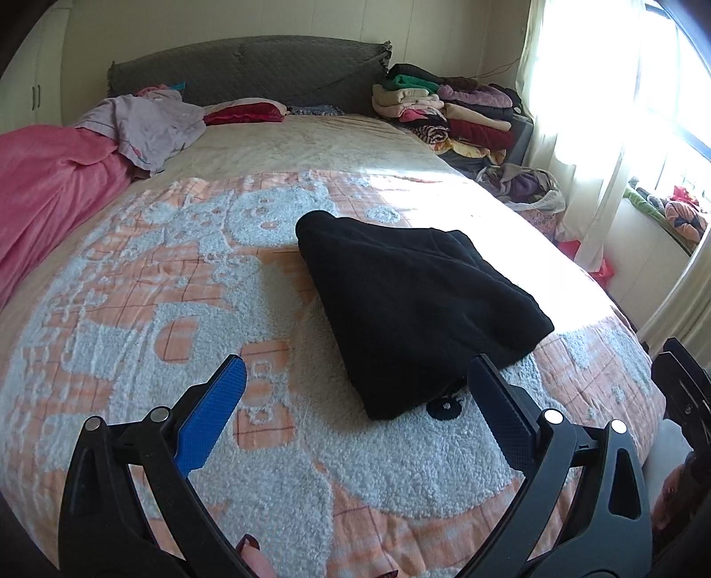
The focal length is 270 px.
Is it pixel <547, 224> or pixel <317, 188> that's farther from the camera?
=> pixel <547, 224>
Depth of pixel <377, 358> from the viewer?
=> 0.19 m
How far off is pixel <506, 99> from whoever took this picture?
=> 1.36 m
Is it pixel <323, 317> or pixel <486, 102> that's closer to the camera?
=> pixel <323, 317>
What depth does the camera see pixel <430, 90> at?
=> 1.38 m
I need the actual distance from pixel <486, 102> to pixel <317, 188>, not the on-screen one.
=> 1.62 m
